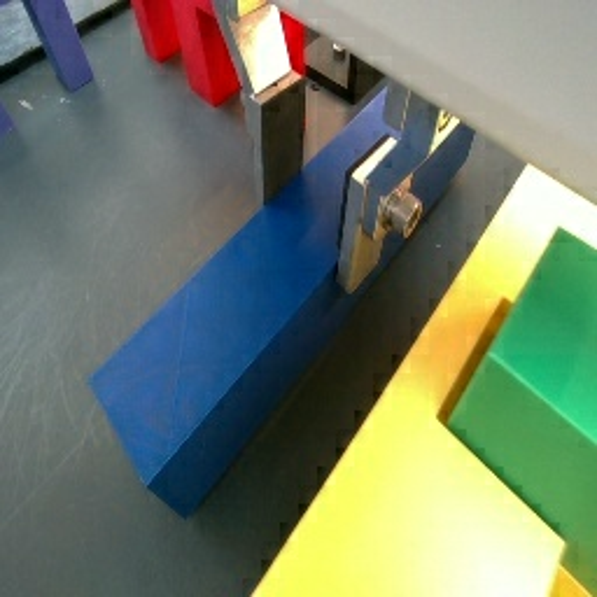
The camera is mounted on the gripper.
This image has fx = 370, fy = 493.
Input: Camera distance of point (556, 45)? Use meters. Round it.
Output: About 0.05m.
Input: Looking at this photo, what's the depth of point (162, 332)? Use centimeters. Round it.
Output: About 14cm.
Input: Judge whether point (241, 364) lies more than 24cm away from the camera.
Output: No.
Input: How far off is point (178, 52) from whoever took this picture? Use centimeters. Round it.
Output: About 30cm.
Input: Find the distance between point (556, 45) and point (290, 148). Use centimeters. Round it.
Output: About 12cm.
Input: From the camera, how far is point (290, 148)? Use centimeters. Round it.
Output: About 16cm.
